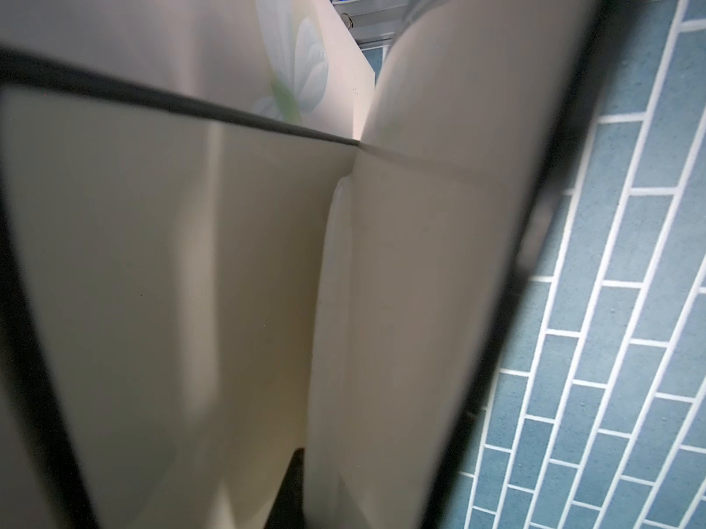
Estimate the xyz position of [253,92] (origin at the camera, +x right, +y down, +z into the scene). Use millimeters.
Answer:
(-37, -59, 111)

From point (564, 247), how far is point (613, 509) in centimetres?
37.0

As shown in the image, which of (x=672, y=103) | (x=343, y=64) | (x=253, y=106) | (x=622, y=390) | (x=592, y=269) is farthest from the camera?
(x=622, y=390)

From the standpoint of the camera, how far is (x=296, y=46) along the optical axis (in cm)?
14.4

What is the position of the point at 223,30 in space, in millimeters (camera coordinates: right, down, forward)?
(-40, -67, 94)

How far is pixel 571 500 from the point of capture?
441 millimetres

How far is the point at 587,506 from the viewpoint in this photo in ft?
1.437

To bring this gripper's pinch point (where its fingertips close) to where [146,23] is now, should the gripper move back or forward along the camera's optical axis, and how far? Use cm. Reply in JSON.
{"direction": "back", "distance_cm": 2.1}

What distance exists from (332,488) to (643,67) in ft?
1.377

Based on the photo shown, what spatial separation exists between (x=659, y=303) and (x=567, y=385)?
128 mm

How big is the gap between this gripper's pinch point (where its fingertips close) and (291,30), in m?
0.164

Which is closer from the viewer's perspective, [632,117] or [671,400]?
[632,117]

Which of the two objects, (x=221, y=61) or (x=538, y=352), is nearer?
(x=221, y=61)

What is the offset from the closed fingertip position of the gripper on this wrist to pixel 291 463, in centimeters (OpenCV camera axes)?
(-0.7, -0.9, -1.6)

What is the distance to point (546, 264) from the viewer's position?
370 millimetres

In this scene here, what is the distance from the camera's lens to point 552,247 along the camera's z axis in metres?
0.364

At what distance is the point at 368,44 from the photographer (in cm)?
34.0

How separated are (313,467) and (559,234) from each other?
38.0 centimetres

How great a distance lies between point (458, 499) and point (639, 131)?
522mm

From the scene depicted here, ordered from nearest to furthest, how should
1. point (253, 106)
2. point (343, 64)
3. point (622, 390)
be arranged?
point (253, 106), point (343, 64), point (622, 390)

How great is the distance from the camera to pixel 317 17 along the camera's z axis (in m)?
0.166

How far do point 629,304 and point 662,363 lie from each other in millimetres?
79

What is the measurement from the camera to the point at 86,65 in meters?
0.056

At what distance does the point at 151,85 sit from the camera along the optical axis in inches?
2.73

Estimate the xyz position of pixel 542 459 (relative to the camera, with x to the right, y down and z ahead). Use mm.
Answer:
(271, 264, 435)

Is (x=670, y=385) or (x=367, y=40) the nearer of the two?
(x=367, y=40)

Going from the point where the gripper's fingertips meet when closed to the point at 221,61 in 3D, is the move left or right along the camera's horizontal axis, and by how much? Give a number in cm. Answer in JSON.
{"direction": "left", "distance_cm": 3.2}
